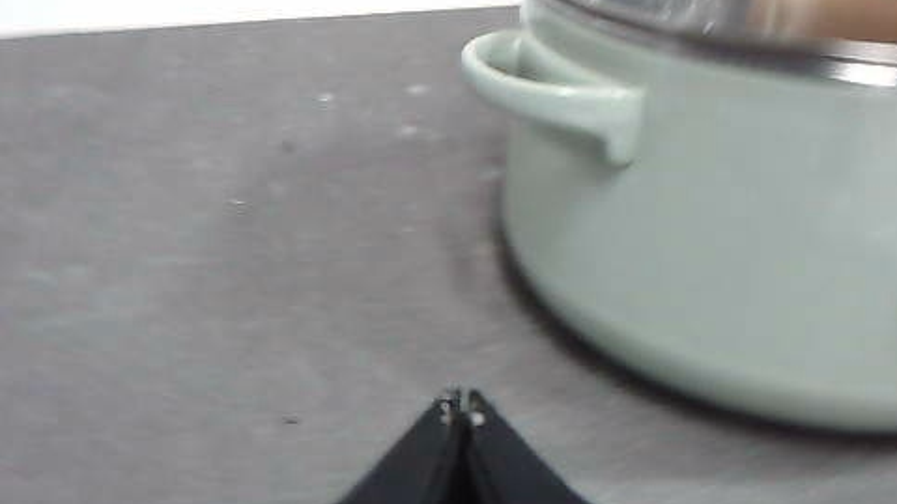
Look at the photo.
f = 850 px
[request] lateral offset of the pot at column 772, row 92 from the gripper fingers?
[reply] right: 85 millimetres
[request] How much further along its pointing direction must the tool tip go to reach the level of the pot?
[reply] 118 millimetres
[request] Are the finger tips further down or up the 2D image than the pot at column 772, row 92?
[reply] down
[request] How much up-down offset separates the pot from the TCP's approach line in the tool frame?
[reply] up: 30 millimetres
